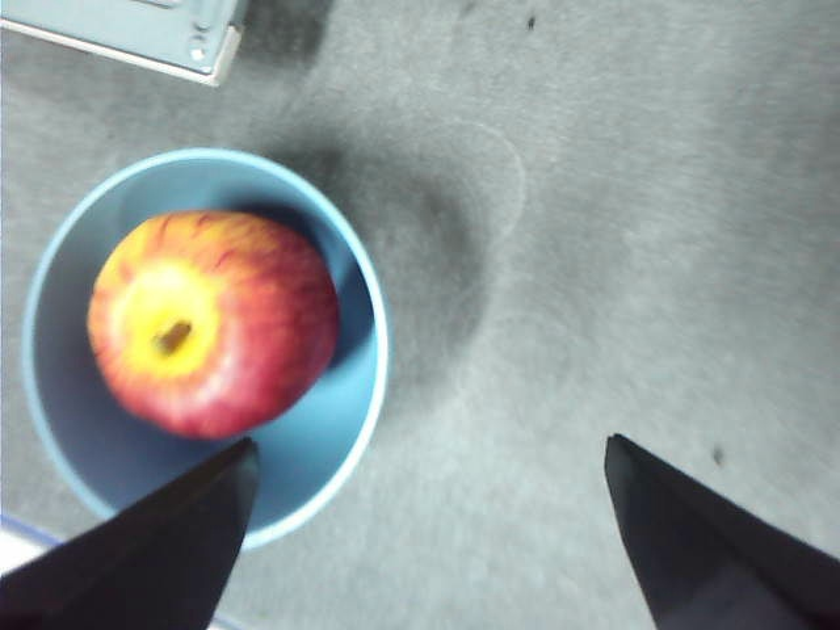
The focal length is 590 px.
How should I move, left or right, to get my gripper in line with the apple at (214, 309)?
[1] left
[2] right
[1]
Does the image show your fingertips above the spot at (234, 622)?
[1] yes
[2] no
[1]
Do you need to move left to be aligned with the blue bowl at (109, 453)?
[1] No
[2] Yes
[2]
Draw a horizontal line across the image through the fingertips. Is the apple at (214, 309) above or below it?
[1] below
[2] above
[2]
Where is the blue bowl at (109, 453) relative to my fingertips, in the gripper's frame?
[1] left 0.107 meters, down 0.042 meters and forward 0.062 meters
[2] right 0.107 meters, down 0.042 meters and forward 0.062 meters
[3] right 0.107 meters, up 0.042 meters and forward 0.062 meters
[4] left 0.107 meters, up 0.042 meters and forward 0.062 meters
[1]
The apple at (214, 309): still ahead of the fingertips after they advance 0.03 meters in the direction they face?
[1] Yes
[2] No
[1]
